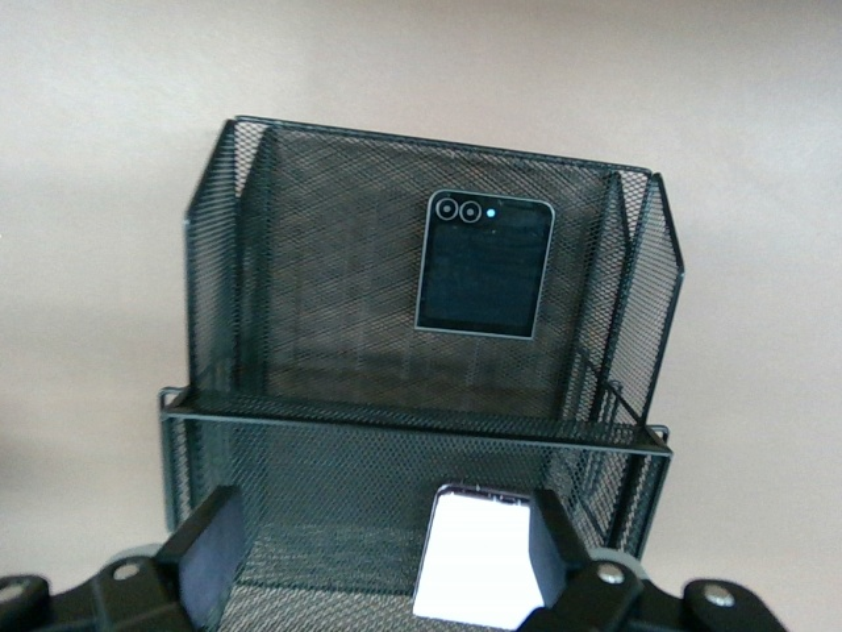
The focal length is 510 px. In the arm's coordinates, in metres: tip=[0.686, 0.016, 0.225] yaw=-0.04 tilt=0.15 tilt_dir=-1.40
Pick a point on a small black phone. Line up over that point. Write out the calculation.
Small black phone: at (486, 266)
Going straight down, the gripper lands at: (396, 317)
Error right in the picture ≈ 0.053 m
Error up in the picture ≈ 0.052 m
Picture right, in the arm's axes = (cos(yaw), sin(yaw)) = (cos(-0.04), sin(-0.04)) = (0.999, -0.040)
Picture up, in the arm's axes = (-sin(yaw), cos(yaw)) = (0.040, 0.999)
Move = error right * picture right + error up * picture up = 0.053 * (0.999, -0.040) + 0.052 * (0.040, 0.999) = (0.055, 0.050) m
Target = tip + move = (0.686, 0.016) + (0.055, 0.050) = (0.741, 0.066) m
Distance to move = sqrt(0.055^2 + 0.050^2) = 0.074 m
Already lined up (within 0.02 m)? 0.074 >= 0.02, so no
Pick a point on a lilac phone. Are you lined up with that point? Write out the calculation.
Lilac phone: at (479, 554)
Going straight down, the gripper lands at: (396, 317)
Error right in the picture ≈ 0.043 m
Error up in the picture ≈ -0.096 m
Picture right, in the arm's axes = (cos(yaw), sin(yaw)) = (cos(-0.04), sin(-0.04)) = (0.999, -0.040)
Picture up, in the arm's axes = (-sin(yaw), cos(yaw)) = (0.040, 0.999)
Move = error right * picture right + error up * picture up = 0.043 * (0.999, -0.040) + (-0.096) * (0.040, 0.999) = (0.039, -0.098) m
Target = tip + move = (0.686, 0.016) + (0.039, -0.098) = (0.725, -0.082) m
Distance to move = sqrt(0.039^2 + (-0.098)^2) = 0.105 m
Lined up (within 0.02 m)? 0.105 >= 0.02, so no
